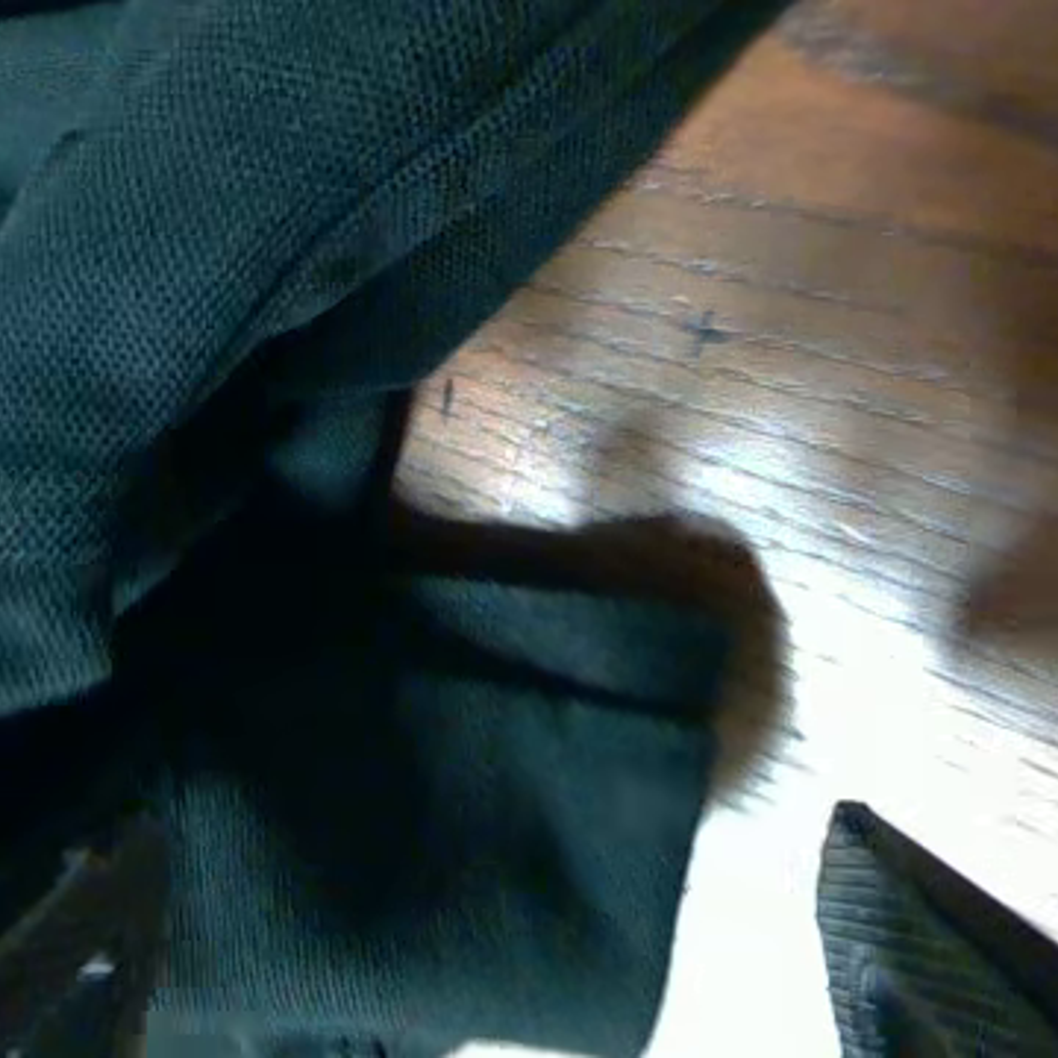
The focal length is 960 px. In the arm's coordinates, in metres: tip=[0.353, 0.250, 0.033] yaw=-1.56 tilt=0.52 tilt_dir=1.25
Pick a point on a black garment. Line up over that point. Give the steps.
Black garment: at (24, 263)
Where the gripper would land: (617, 733)
Gap right in the image ≈ -0.040 m
Gap up in the image ≈ 0.058 m
Image right, in the arm's axes = (cos(yaw), sin(yaw)) = (cos(-1.56), sin(-1.56)) = (0.011, -1.000)
Image up, in the arm's axes = (-sin(yaw), cos(yaw)) = (1.000, 0.011)
Move = gap right × image right + gap up × image up = -0.040 × (0.011, -1.000) + 0.058 × (1.000, 0.011) = (0.058, 0.041) m
New position = tip + move = (0.353, 0.250) + (0.058, 0.041) = (0.411, 0.291) m
Distance to move = √(0.058² + 0.041²) = 0.071 m
Lined up already (within 0.02 m)? 0.071 ≥ 0.02, so no
